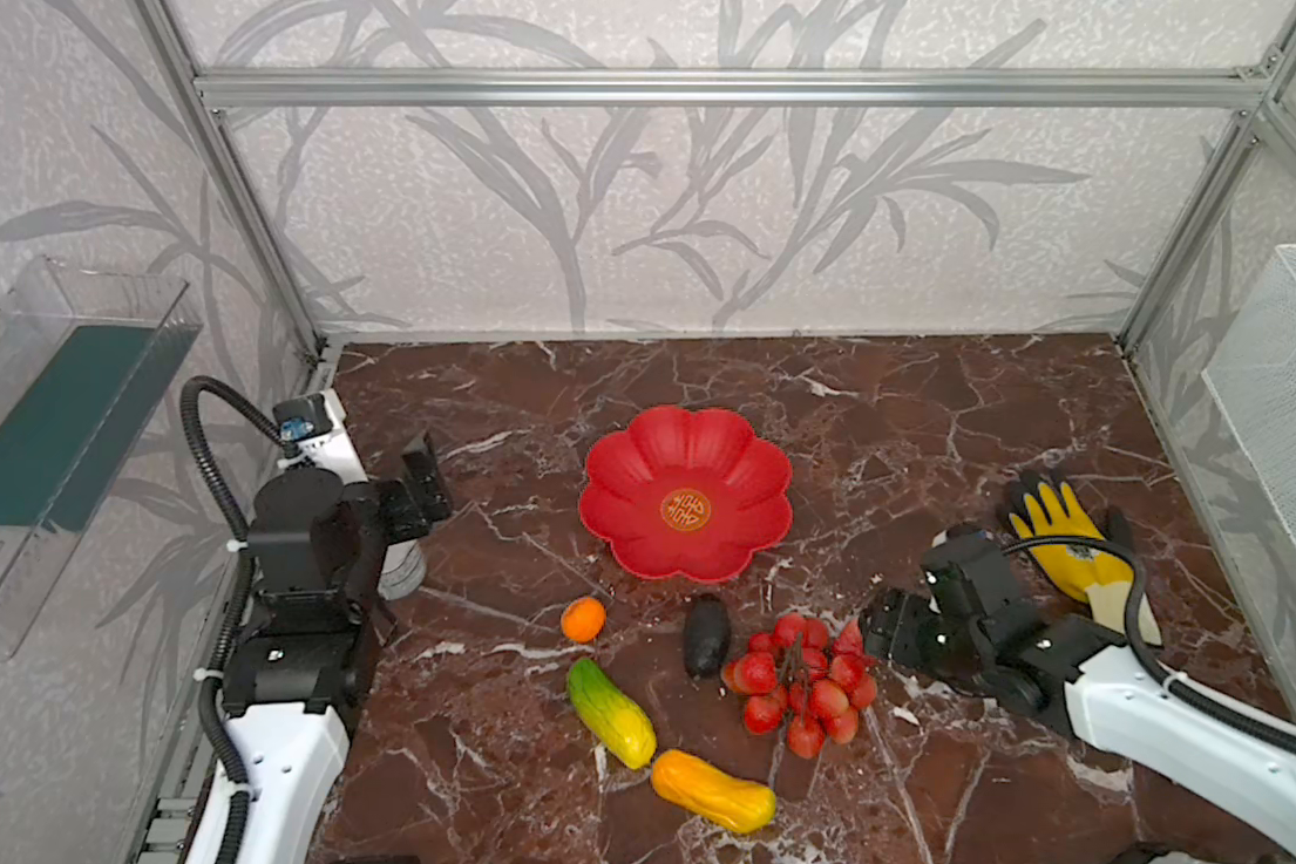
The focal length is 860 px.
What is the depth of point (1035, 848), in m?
0.82
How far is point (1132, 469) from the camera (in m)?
1.10
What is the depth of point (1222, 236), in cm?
109.1
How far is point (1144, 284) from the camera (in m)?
1.21
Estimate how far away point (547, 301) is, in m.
1.24
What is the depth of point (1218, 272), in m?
1.10
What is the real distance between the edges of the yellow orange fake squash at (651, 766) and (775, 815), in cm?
12.4
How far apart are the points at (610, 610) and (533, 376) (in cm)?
38.2
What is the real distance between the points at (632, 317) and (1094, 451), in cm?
65.1
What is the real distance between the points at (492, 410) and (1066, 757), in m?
0.79
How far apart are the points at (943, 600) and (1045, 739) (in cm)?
29.2
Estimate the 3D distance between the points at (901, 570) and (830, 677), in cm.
19.9
